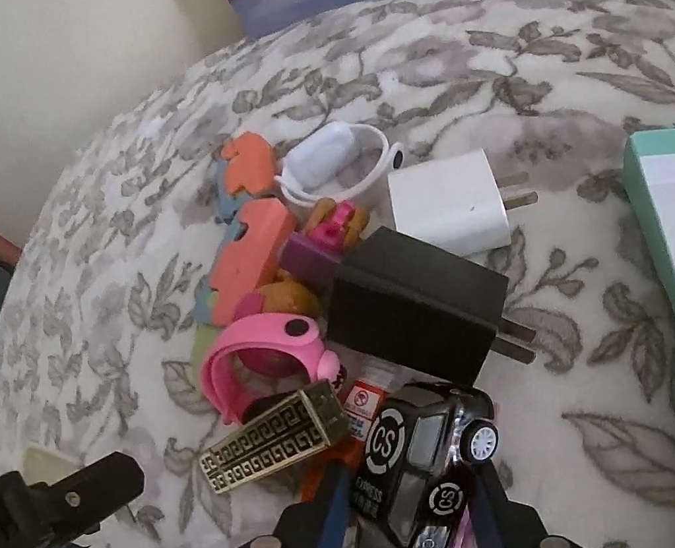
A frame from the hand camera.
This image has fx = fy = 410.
nearer to lens (the red tube at x=361, y=407 / the surface at x=175, y=272) ... The red tube at x=361, y=407
nearer to lens (the gold-patterned bar at x=272, y=450 / the pink watch at x=262, y=364) ... The gold-patterned bar
nearer to lens (the teal-rimmed tray at x=655, y=229 / the white charger at x=450, y=202) ... The teal-rimmed tray
nearer to lens (the small doll at x=342, y=225 / the black charger at x=417, y=314) ... The black charger
nearer to lens (the surface at x=107, y=202 / the black toy car at x=421, y=489) ... The black toy car at x=421, y=489
nearer to lens (the surface at x=534, y=374 / the surface at x=451, y=422) ... The surface at x=451, y=422
